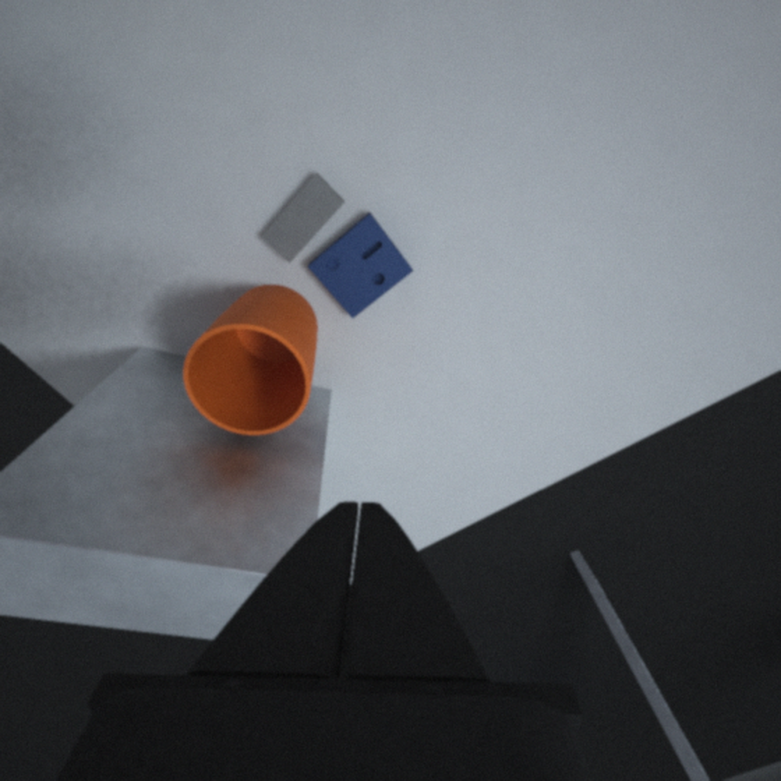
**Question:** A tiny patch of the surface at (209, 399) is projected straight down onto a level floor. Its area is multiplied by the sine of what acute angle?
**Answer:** 1°

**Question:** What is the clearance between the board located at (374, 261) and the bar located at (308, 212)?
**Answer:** 0.012 metres

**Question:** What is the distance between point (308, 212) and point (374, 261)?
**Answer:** 0.066 metres

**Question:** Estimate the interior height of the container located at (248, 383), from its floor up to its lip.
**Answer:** 0.117 metres

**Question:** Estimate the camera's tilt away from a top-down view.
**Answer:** 28°

